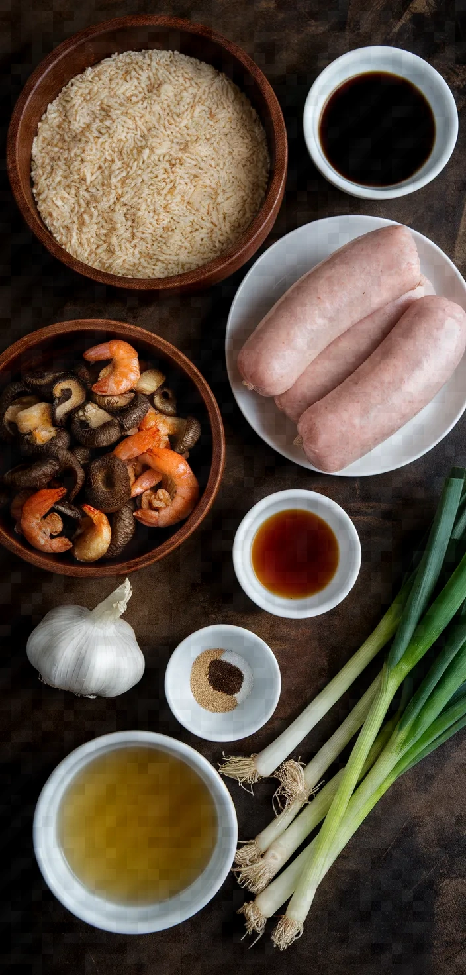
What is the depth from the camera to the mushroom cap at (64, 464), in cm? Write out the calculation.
Edge pixels: (46, 443), (73, 501)
True span across the line of sight ~ 3.4 cm
Span in the image = sqrt((73 - 46)**2 + (501 - 443)**2) = 64 px
Focal length ~ 1260 px
Distance from the camera = focal length * true span / span in the image = 1260 * 3.4 / 64 = 66.9 cm
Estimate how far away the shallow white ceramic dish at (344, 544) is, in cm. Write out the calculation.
Edge pixels: (297, 490), (297, 619)
True span across the line of sight ~ 7.1 cm
Span in the image = 619 - 490 = 129 px
Distance from the camera = focal length * true span / span in the image = 1260 * 7.1 / 129 = 69.3 cm
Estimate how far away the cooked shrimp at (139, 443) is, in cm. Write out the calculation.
Edge pixels: (113, 455), (160, 432)
True span across the line of sight ~ 2.8 cm
Span in the image = sqrt((160 - 113)**2 + (455 - 432)**2) = 52 px
Distance from the camera = focal length * true span / span in the image = 1260 * 2.8 / 52 = 67.8 cm
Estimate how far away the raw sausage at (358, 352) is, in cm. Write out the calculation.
Edge pixels: (284, 413), (424, 277)
True span across the line of sight ~ 10.7 cm
Span in the image = sqrt((424 - 284)**2 + (413 - 277)**2) = 195 px
Distance from the camera = focal length * true span / span in the image = 1260 * 10.7 / 195 = 69.1 cm
